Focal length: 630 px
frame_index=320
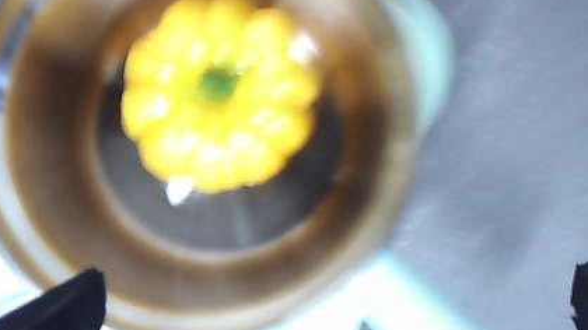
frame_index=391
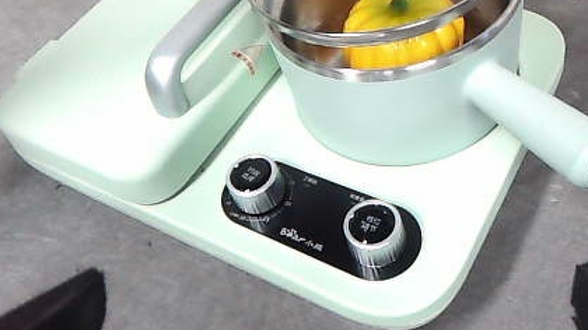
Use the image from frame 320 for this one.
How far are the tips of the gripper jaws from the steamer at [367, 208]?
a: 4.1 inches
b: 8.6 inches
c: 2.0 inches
a
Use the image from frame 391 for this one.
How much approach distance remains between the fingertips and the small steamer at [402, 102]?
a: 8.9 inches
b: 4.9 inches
a
